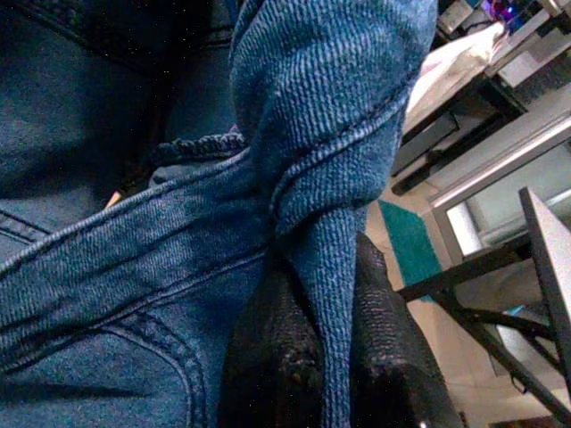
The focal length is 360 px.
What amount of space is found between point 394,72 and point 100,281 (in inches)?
3.32

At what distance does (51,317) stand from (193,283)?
3.6 cm

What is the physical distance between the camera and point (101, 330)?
95 mm

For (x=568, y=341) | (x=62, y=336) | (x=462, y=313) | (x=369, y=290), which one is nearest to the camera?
(x=369, y=290)

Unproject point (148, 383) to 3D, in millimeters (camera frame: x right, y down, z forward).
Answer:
(-36, 46, 95)

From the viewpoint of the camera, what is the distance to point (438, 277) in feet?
2.437

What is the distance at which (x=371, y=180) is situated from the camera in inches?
2.70

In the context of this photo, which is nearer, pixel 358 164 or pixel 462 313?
pixel 358 164

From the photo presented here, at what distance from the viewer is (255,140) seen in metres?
0.074

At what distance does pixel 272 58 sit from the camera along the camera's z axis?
6.8 cm

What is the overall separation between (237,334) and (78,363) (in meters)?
0.055

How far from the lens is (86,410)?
0.304 ft

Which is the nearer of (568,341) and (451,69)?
(568,341)

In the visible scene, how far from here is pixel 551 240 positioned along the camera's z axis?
556mm

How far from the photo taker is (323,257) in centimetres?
6.3

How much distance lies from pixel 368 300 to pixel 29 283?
8.4cm

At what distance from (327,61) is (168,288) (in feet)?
0.230

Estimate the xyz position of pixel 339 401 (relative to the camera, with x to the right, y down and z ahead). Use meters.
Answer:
(0.009, 0.032, 0.060)

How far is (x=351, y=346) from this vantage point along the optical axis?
2.39 inches

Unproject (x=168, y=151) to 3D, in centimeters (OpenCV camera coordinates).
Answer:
(-4.9, -2.5, 14.9)

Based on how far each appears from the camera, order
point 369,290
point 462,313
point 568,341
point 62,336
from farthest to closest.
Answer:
point 462,313, point 568,341, point 62,336, point 369,290
